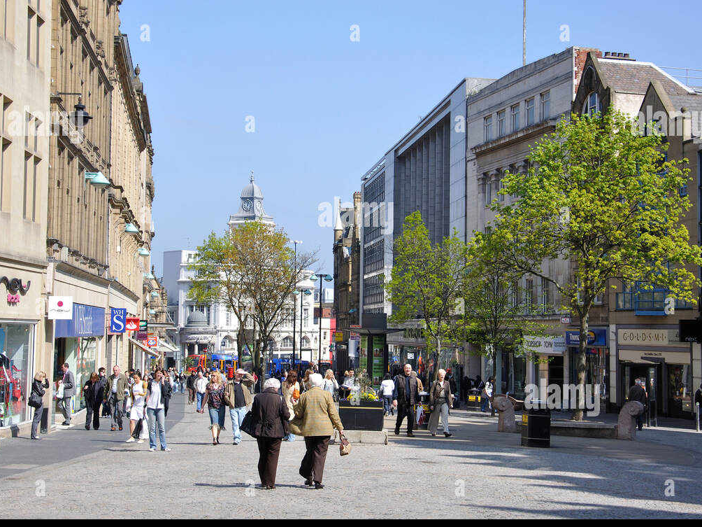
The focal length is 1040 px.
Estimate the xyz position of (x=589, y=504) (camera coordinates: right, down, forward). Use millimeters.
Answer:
(3179, 3201, 13938)

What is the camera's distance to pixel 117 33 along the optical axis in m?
49.3

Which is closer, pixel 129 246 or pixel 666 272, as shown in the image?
pixel 666 272

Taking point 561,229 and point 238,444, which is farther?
point 561,229

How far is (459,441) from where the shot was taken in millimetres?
27415

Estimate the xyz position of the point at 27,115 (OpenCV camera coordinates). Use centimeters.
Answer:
(-860, -392, 2775)

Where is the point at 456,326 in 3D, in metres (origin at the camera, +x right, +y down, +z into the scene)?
(5.78, 3.45, 57.37)

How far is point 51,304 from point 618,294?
29.8m

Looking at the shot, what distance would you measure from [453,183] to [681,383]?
32964 mm

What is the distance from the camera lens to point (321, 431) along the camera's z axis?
15.3m

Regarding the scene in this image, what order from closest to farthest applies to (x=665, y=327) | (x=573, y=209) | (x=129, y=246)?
(x=573, y=209) → (x=665, y=327) → (x=129, y=246)

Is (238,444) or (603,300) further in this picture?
(603,300)

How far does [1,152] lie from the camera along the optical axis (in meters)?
25.7

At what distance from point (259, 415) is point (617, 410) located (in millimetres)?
37321

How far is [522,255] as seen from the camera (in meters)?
38.0

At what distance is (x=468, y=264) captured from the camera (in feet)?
179

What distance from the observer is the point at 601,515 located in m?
12.8

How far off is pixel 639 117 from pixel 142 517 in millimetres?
39543

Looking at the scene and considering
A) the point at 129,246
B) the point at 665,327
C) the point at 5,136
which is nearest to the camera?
the point at 5,136

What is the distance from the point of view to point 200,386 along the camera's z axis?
132 ft

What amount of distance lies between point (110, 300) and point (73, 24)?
51.6 feet

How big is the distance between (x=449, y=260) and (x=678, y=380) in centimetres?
1790
